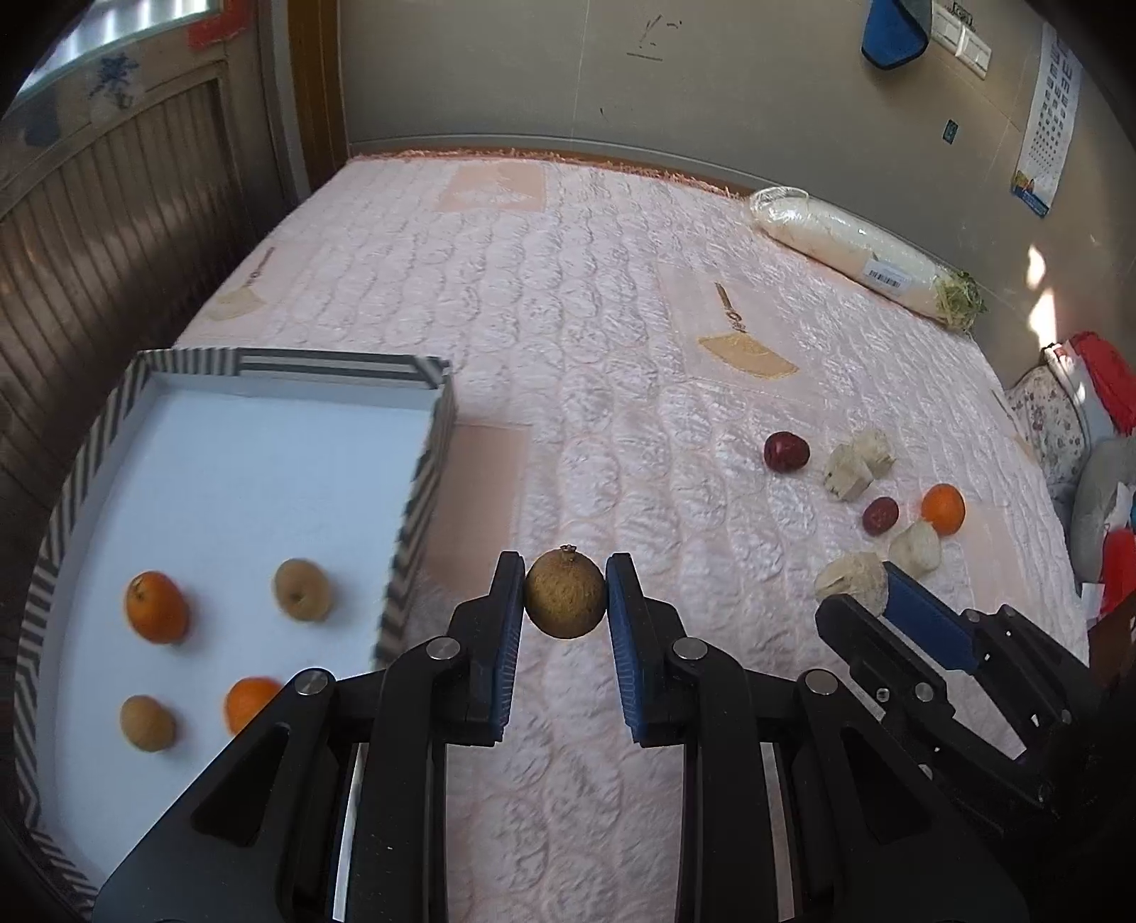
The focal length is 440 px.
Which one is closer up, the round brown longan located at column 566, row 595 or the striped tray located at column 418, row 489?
The round brown longan.
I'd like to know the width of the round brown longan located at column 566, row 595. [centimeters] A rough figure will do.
2 centimeters.
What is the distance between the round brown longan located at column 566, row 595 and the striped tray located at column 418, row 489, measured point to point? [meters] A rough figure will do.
0.08 meters.
